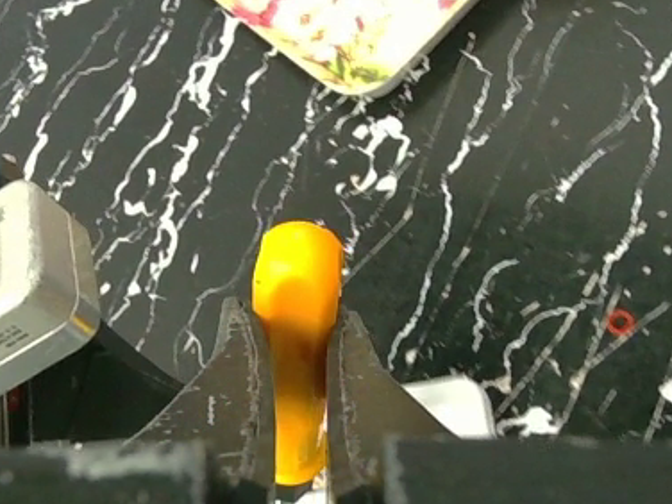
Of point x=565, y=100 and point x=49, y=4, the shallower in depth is point x=565, y=100.
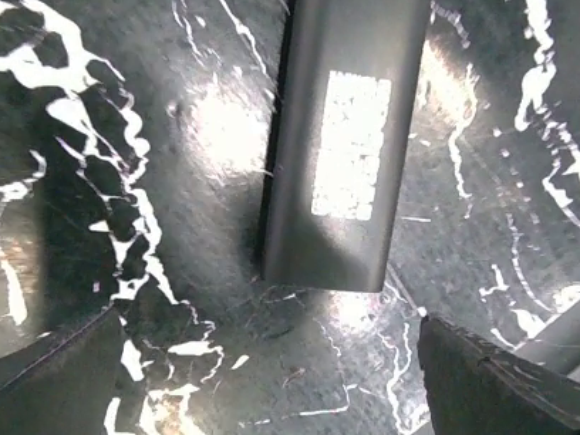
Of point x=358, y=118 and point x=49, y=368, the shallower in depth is point x=49, y=368.
